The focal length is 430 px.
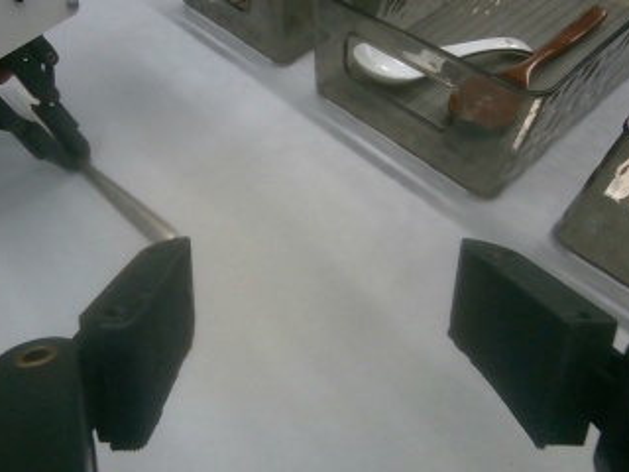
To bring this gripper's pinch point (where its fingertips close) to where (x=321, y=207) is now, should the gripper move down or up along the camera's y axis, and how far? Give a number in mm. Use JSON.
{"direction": "up", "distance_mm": 24}

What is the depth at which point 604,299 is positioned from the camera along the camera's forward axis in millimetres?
222

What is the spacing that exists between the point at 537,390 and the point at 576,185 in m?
0.23

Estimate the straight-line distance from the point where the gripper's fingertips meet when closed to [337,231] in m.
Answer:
0.14

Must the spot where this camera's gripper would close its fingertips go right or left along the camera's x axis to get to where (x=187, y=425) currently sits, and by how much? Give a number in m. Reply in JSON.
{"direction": "left", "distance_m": 0.059}

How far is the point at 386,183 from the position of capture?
0.27 metres

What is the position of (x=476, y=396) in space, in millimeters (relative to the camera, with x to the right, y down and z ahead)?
(72, 72, 197)

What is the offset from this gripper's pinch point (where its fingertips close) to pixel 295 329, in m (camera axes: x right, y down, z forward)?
(-0.011, 0.041, 0.104)

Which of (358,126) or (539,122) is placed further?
(358,126)

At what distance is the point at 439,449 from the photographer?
186 millimetres

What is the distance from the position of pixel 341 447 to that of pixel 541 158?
0.687 feet

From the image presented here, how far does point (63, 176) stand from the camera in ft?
0.92

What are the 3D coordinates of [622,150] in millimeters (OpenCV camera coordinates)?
(126, -35, 184)

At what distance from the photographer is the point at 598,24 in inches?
13.22

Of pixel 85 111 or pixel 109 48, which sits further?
pixel 109 48

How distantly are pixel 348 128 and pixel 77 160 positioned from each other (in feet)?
0.61

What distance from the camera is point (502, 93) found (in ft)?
0.66

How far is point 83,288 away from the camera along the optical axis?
0.23 m

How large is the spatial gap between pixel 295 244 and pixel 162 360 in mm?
171

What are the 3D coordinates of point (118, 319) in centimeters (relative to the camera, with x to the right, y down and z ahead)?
(-3.0, 1.3, 6.4)

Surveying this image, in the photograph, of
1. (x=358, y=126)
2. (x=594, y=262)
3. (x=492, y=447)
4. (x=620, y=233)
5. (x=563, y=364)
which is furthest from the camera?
(x=358, y=126)

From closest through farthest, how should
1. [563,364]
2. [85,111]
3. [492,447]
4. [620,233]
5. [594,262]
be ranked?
[563,364]
[492,447]
[620,233]
[594,262]
[85,111]

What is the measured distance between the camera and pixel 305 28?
32.3cm

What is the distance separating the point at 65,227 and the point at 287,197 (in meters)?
0.14

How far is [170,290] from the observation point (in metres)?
0.08

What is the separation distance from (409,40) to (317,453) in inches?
7.96

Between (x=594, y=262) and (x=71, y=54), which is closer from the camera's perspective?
(x=594, y=262)
